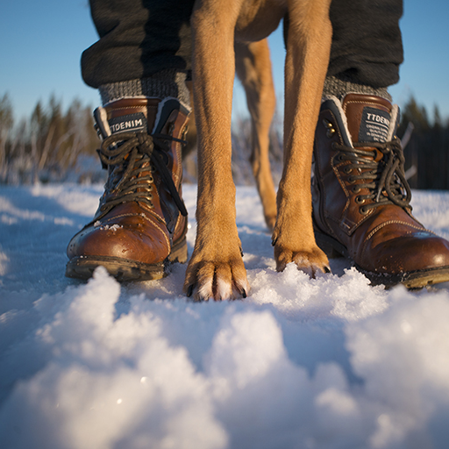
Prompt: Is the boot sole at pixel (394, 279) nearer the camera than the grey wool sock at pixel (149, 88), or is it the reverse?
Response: The boot sole.

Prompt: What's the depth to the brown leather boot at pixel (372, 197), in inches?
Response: 16.6 in.

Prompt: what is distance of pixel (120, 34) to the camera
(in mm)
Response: 477 mm.

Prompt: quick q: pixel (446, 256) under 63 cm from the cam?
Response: Yes.

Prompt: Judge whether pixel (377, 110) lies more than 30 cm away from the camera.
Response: Yes.

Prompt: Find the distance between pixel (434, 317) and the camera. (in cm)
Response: 22.6 cm.

